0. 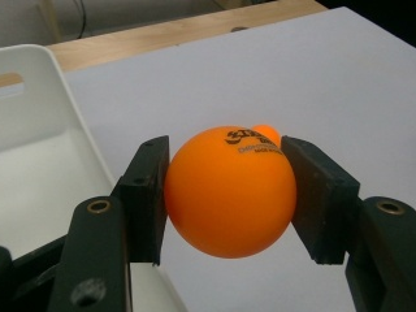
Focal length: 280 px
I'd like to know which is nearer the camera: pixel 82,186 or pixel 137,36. Between pixel 137,36 and pixel 82,186, the nearer to the camera turns out to be pixel 82,186.
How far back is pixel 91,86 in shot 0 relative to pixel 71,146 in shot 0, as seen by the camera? The camera's distance to pixel 91,86 in shot 0 is greater than its distance to pixel 71,146 in shot 0 by 65 millimetres.
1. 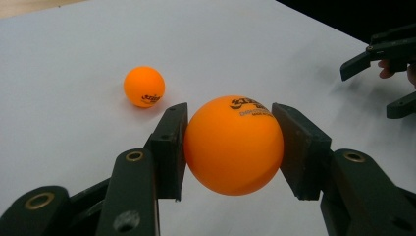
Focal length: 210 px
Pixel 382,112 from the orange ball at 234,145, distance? Straight-line distance, pixel 382,112 to the orange ball at 234,145: 320 millimetres.
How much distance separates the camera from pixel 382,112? The camera is separated from pixel 382,112 by 296 millimetres.
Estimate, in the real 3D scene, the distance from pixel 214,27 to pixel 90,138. Pixel 214,27 and pixel 90,138 sit about 263 millimetres from each other.
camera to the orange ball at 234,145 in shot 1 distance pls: Measured from the camera, the orange ball at 234,145 in shot 1 is 79 millimetres away.
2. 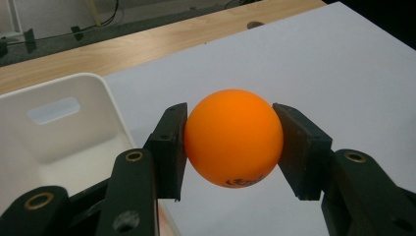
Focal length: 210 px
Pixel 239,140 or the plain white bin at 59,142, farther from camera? Between pixel 239,140 and the plain white bin at 59,142, the greater distance from the camera belongs to the plain white bin at 59,142.
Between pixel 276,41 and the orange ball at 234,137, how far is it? distance from the orange ball at 234,137 to pixel 276,41 is roughly 383 millimetres
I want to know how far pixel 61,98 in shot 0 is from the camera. From where the picture was taken, pixel 61,98 in shot 0 is about 254 millimetres away.
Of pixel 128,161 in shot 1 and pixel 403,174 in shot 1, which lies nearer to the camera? Measured from the camera, the closer of pixel 128,161 in shot 1 and pixel 403,174 in shot 1 is pixel 128,161 in shot 1.
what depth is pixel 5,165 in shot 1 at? Pixel 5,165 in shot 1 appears at a camera distance of 162 millimetres.
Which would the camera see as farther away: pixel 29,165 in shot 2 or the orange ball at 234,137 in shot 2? Seen from the camera, of pixel 29,165 in shot 2 and the orange ball at 234,137 in shot 2 the further one is pixel 29,165 in shot 2.
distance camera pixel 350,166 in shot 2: By my estimate, pixel 350,166 in shot 2 is 65 millimetres from the camera.
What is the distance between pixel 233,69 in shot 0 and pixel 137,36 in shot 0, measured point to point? The estimated distance from pixel 137,36 in shot 0 to pixel 233,69 in shot 0 is 180 millimetres.
